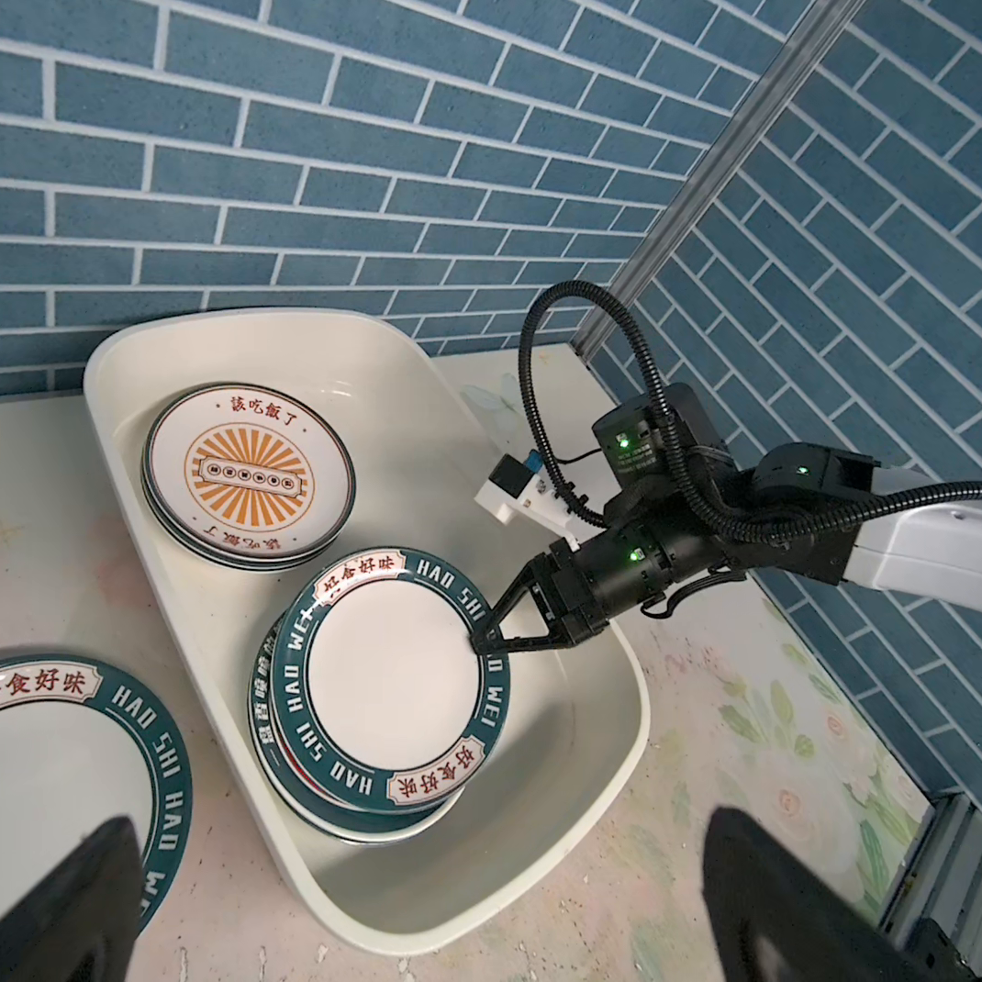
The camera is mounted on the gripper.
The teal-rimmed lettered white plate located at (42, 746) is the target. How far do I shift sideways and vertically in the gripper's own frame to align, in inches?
Left 9.0 inches and down 8.6 inches.

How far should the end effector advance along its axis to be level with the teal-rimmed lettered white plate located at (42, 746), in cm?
Roughly 21.6 centimeters.

